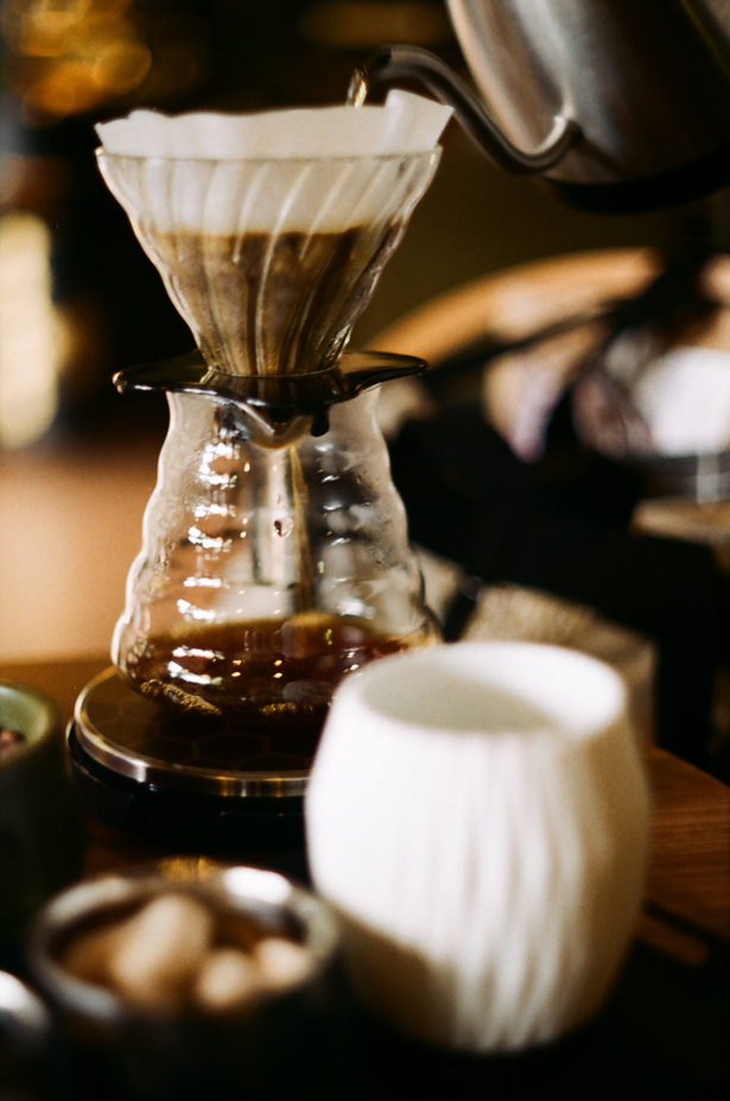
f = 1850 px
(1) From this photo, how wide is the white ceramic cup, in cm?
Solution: 9cm
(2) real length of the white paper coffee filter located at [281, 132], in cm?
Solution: 11cm
